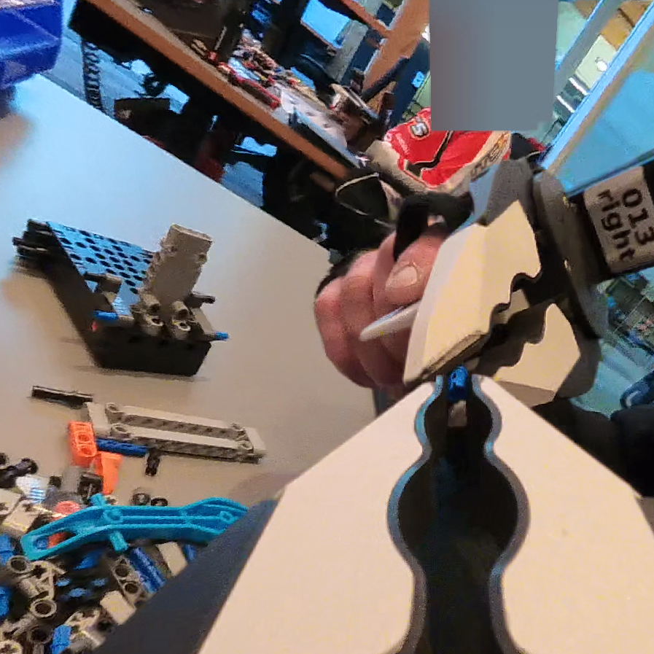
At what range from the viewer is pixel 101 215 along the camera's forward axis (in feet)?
1.698

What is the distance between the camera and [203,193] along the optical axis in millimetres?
687

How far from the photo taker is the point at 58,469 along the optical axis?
27.6 centimetres

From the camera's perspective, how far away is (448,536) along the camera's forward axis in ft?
1.099

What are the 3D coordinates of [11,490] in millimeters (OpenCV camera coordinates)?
(-116, 67, 251)

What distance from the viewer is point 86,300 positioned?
0.365 meters

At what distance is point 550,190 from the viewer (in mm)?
239

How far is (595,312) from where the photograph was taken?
0.236 meters

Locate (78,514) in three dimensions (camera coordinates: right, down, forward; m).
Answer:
(-0.090, 0.074, 0.238)

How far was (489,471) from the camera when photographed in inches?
3.84

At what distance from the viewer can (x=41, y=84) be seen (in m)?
0.695
